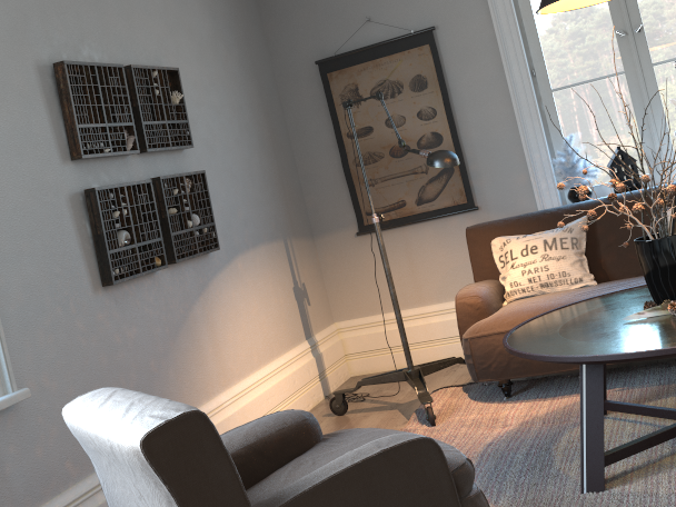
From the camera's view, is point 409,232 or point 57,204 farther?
point 409,232

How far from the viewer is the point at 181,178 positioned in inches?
187

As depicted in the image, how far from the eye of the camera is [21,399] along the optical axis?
3401 mm

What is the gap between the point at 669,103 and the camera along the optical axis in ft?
18.4

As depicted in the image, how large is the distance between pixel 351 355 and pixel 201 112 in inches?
77.9

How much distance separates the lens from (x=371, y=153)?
613cm

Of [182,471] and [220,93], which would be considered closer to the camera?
[182,471]

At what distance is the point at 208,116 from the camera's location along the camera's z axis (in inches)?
209

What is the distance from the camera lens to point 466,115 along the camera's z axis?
5.95 meters

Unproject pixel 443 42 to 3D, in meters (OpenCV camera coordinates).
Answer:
(0.63, -1.27, 5.93)

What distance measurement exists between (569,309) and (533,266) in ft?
3.08

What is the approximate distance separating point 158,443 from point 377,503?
585mm

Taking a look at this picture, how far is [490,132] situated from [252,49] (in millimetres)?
1549

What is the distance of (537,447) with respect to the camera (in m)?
3.97

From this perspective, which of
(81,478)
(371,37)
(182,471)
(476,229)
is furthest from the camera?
(371,37)

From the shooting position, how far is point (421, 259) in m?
6.17

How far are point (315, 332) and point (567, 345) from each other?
277cm

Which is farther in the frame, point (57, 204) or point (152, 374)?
point (152, 374)

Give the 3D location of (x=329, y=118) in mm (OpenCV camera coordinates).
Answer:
(-53, -859, 6234)

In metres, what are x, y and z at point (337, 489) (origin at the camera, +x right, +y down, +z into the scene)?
(0.00, 0.57, 2.42)

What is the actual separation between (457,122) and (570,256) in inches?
51.1

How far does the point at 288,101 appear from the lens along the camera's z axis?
20.7 ft

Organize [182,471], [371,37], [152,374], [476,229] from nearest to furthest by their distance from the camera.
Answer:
[182,471] → [152,374] → [476,229] → [371,37]
